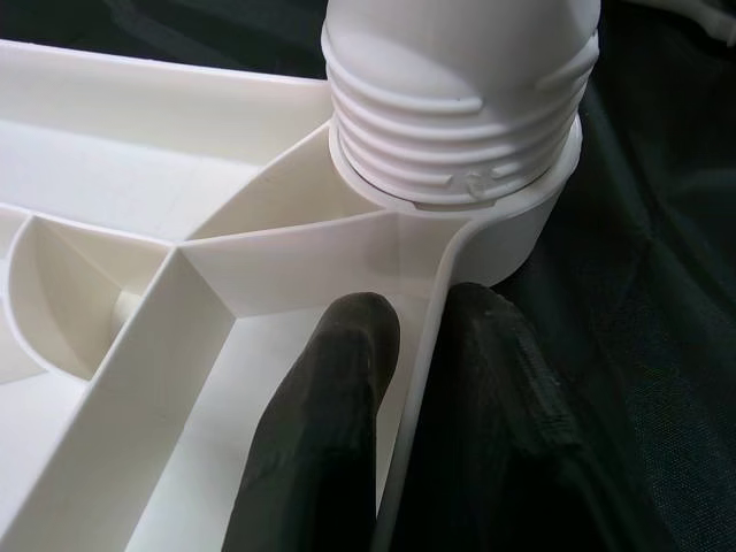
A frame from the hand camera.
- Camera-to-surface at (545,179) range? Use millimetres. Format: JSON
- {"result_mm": 98}
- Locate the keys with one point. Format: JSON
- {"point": null}
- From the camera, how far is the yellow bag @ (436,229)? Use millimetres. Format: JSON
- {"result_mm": null}
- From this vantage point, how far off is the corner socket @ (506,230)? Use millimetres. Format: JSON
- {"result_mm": 95}
